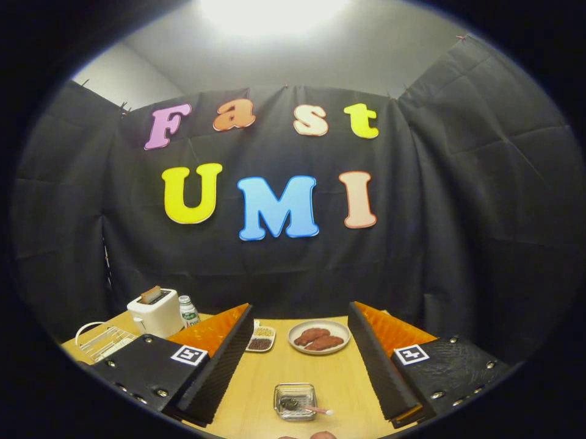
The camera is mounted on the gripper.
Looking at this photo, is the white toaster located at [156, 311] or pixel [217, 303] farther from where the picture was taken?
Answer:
Pixel [217, 303] is deeper.
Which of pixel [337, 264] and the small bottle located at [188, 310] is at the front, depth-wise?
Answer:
the small bottle located at [188, 310]
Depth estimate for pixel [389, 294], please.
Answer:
Close to 86.6 centimetres.
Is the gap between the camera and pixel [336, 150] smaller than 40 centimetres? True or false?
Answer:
False.
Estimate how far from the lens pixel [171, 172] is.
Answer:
About 80.7 centimetres from the camera.
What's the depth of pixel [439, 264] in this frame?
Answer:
72.1 centimetres or so.
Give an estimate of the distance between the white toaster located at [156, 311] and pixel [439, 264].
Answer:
Around 112.7 centimetres, point to point.
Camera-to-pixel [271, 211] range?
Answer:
Maybe 85.2 centimetres.
